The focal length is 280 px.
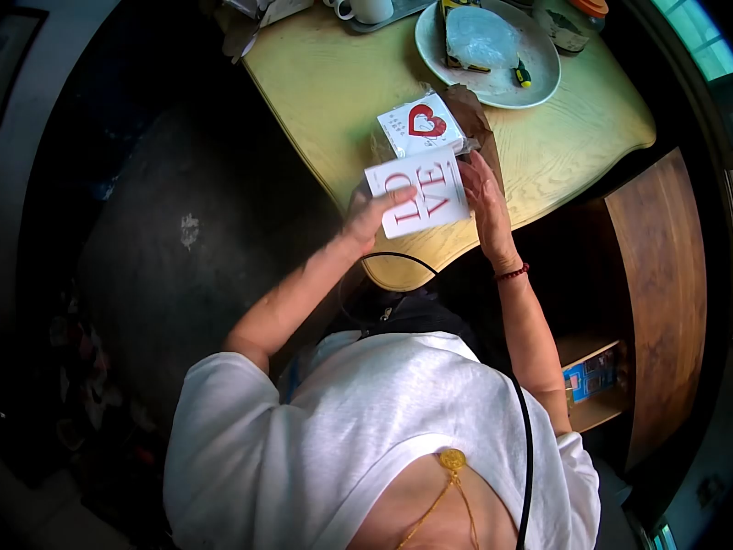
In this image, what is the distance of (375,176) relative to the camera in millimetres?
331

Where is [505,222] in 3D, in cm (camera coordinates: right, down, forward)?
(17.0, -6.4, 31.1)

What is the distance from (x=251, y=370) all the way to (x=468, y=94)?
1.716 ft

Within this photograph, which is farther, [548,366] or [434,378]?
[548,366]

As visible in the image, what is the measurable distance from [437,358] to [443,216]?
173mm

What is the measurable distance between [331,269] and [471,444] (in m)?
0.26

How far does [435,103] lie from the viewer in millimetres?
393

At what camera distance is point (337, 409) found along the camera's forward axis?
0.19m

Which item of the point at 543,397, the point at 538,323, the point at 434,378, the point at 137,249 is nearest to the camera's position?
the point at 434,378

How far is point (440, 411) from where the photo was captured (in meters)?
0.22

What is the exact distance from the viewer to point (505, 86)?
1.393 ft

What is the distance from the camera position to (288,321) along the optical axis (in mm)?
354

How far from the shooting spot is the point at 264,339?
0.34 m

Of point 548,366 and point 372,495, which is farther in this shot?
point 548,366

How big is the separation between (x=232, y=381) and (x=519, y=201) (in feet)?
1.75

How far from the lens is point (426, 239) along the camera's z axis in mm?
511

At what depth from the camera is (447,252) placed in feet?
1.68

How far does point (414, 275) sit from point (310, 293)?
0.24m

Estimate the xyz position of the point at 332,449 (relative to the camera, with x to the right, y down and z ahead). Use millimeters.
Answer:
(-22, 120, 167)

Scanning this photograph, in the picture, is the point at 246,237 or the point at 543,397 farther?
the point at 246,237

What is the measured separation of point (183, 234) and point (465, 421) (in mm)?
1851

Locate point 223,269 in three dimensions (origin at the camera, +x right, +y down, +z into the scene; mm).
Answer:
(-833, -29, 1506)

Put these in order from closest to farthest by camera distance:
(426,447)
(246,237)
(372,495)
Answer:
1. (372,495)
2. (426,447)
3. (246,237)
